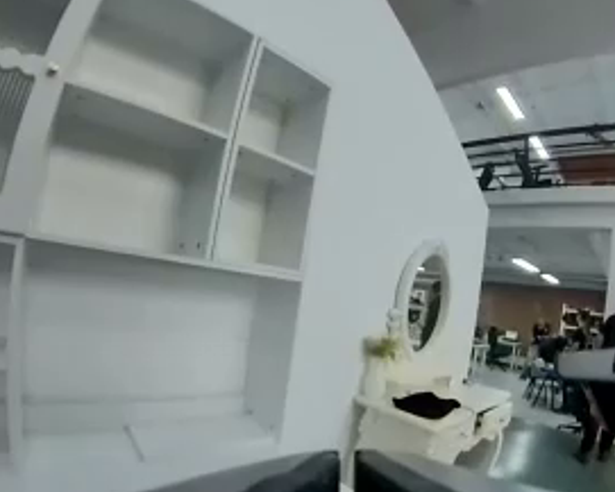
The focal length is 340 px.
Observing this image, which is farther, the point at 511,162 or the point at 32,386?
the point at 511,162

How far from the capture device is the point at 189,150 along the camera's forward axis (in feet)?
3.140

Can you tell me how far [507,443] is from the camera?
8.659 feet

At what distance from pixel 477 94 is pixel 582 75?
1.649 m

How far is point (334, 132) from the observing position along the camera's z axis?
1.394 metres

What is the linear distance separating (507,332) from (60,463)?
6628 mm

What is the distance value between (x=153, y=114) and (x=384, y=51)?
1.334 meters

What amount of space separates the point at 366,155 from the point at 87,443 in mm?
1475

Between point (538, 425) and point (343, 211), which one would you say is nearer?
point (343, 211)

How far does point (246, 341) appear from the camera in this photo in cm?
113.2

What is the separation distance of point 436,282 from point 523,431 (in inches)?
97.03

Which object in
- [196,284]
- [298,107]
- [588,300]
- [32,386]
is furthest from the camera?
[588,300]

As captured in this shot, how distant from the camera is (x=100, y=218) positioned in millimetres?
855

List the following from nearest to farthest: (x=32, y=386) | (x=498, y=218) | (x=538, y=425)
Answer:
1. (x=32, y=386)
2. (x=538, y=425)
3. (x=498, y=218)

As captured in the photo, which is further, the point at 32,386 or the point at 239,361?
the point at 239,361

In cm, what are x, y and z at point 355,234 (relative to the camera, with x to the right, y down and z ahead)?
(20.6, -5.1, 147.9)

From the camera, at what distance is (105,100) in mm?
683

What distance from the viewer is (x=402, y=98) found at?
67.82 inches

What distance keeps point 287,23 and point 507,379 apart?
605.0 centimetres

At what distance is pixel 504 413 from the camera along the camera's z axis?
1.586 m

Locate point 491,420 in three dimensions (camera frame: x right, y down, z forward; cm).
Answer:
(96.5, 91.3, 150.2)

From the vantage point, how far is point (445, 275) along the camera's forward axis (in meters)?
1.993

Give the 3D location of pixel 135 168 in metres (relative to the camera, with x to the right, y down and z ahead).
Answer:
(-0.476, -0.219, 0.910)
